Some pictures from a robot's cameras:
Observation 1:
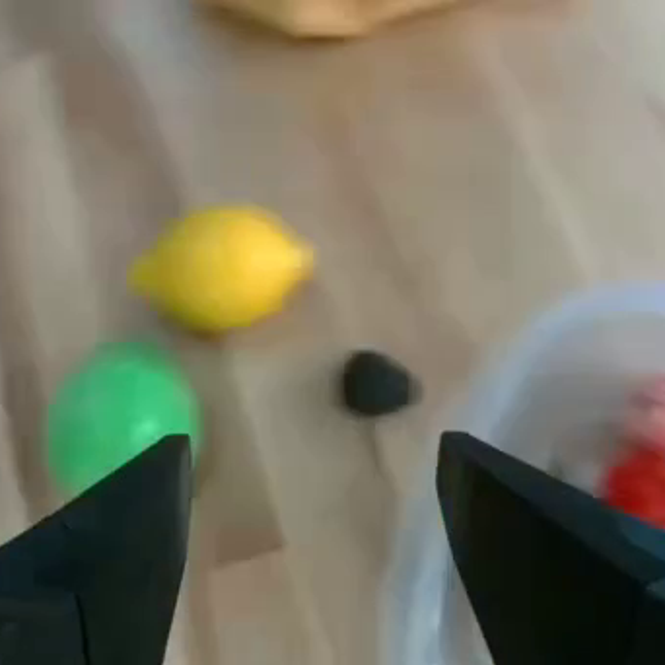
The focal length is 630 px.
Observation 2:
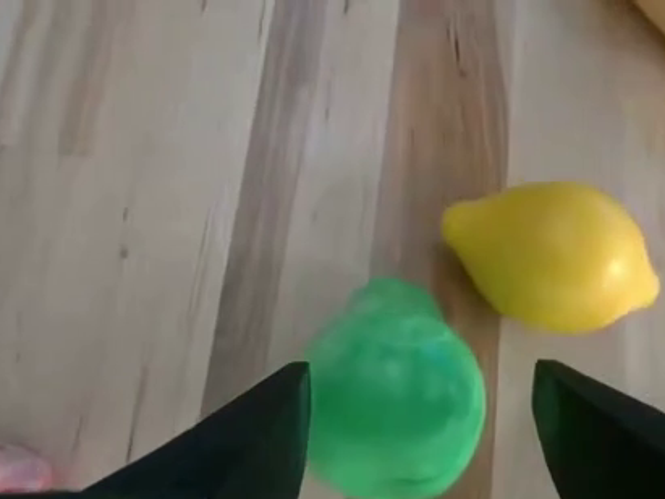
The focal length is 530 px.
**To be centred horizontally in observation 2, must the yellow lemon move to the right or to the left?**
Left.

